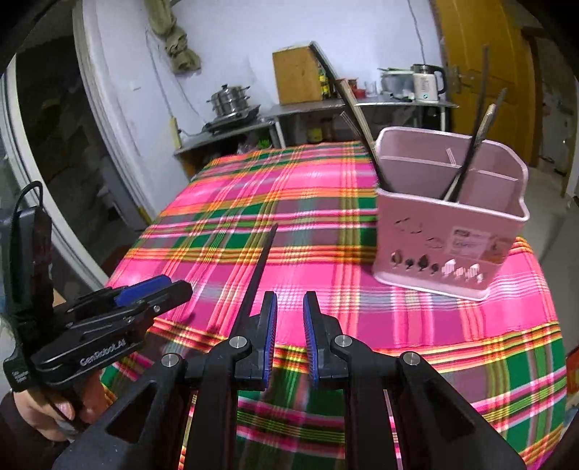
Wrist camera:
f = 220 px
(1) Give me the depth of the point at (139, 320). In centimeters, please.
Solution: approx. 10.7 centimeters
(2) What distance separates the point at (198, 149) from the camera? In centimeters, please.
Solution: approx. 143.3 centimeters
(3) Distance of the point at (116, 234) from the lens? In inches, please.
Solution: approx. 82.1 inches
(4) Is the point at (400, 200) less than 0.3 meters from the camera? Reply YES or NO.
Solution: YES
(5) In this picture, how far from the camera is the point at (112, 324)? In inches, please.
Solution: approx. 3.7 inches
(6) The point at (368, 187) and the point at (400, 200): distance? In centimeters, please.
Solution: approx. 22.3 centimeters
